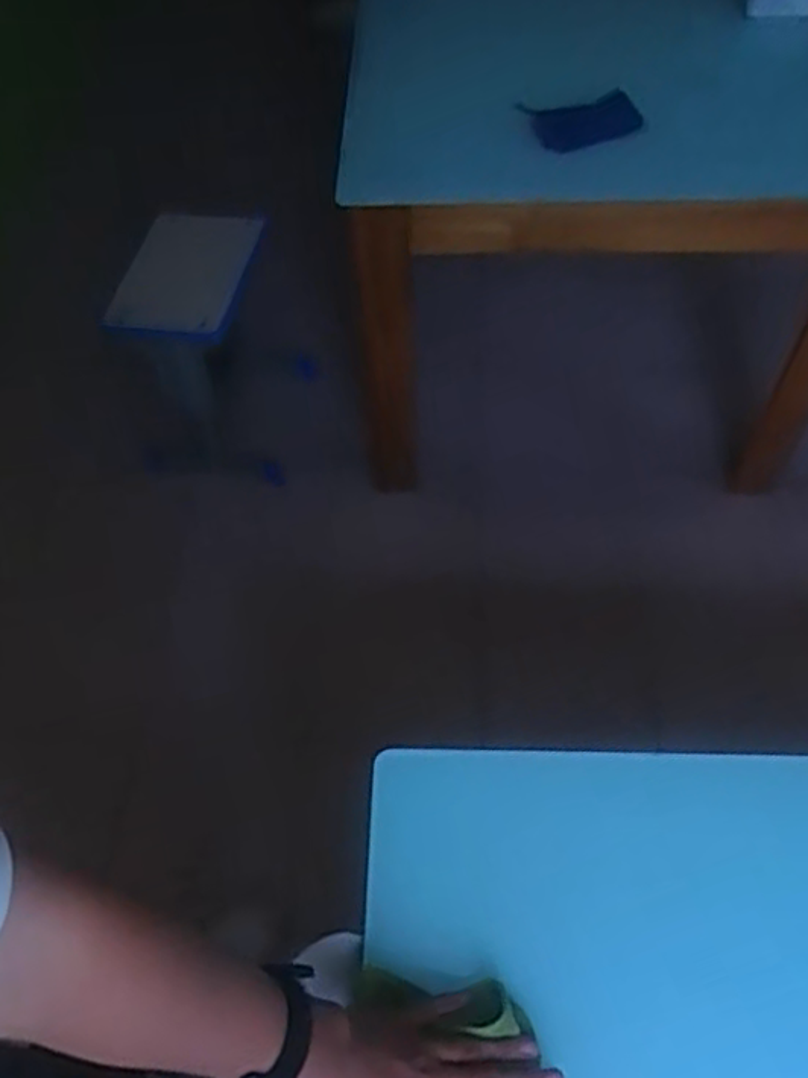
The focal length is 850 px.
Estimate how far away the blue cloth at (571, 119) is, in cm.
120.2
